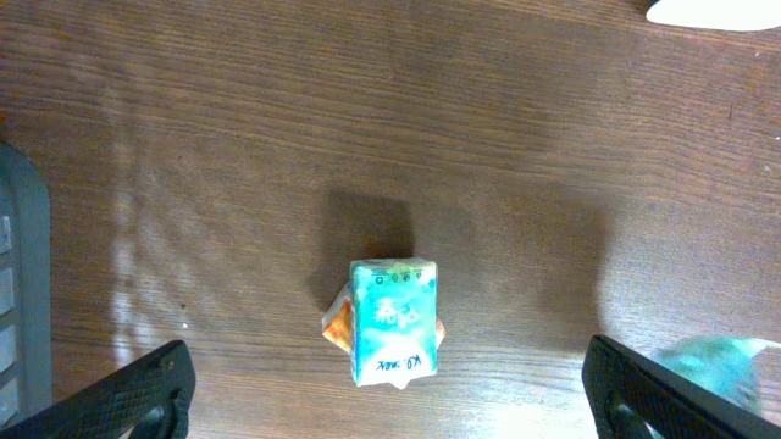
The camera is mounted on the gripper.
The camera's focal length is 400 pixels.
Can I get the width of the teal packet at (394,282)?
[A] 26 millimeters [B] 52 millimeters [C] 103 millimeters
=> B
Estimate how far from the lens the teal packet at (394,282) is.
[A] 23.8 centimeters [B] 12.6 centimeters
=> A
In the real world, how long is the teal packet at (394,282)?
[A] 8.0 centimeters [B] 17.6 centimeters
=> A
